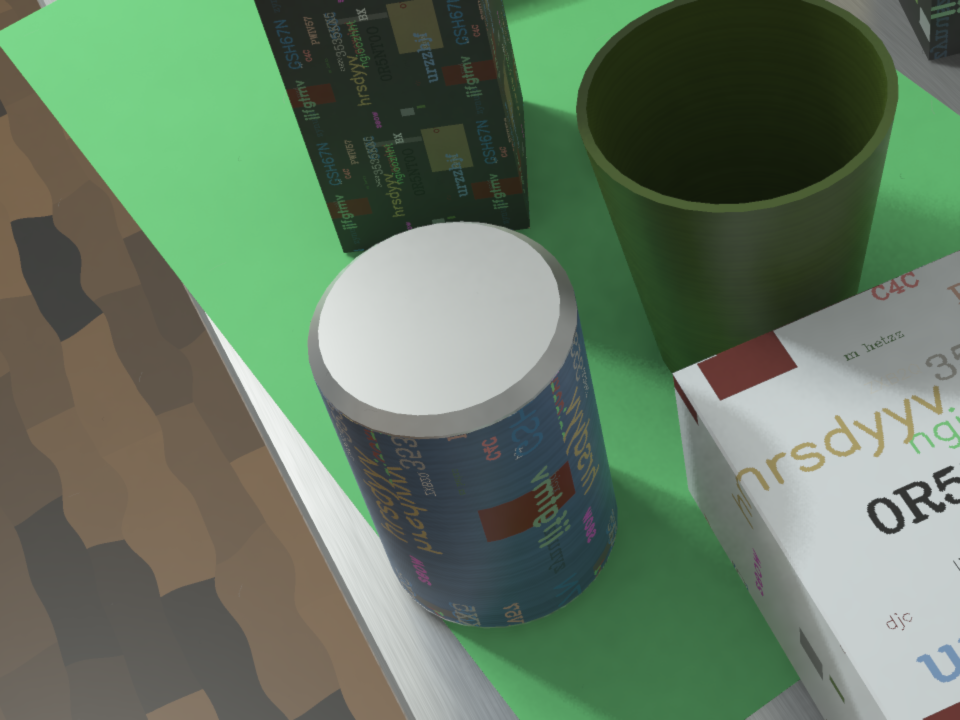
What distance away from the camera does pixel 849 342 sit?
484 millimetres

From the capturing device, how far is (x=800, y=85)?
0.53m

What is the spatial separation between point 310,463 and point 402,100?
0.12m

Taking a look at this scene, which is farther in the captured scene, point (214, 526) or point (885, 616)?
point (214, 526)

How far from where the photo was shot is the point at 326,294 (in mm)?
468

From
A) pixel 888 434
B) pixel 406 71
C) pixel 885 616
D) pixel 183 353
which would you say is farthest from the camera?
pixel 183 353

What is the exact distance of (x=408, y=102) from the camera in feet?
1.86

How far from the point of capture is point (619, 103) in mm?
521

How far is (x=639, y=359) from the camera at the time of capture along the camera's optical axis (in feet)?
1.88

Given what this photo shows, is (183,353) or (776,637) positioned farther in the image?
(183,353)

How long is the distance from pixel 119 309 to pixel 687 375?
4.504ft

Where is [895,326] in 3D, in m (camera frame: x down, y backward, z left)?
(-0.010, -0.485, -0.119)

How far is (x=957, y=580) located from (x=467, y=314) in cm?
14.4

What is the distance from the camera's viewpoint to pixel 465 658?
51.5 centimetres

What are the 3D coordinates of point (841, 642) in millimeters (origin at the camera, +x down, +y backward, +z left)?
(71, -428, -91)

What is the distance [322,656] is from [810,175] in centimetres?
102.2

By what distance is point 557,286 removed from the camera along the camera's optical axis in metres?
0.45
